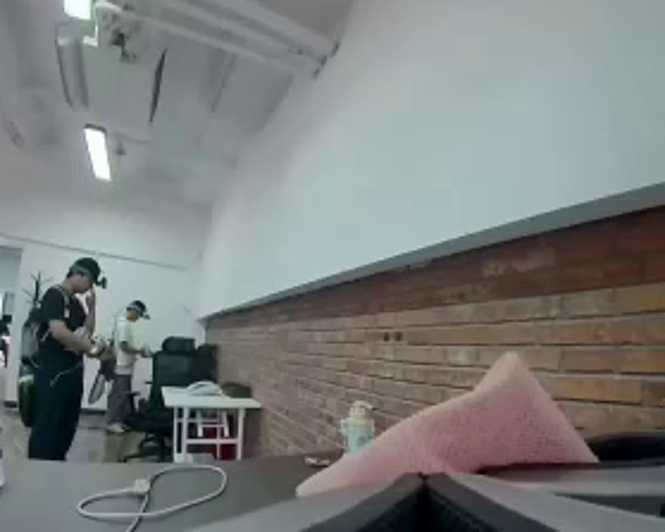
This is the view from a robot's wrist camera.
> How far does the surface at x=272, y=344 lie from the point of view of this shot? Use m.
It's 2.371 m away.
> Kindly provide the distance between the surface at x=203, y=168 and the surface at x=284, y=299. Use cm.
I'd say 292.5 cm.
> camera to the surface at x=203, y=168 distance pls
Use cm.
I'd estimate 448.7 cm.
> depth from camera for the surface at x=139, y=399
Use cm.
Approximately 352.1 cm.
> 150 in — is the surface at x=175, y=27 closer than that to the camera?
Yes.
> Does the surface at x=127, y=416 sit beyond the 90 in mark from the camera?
Yes.
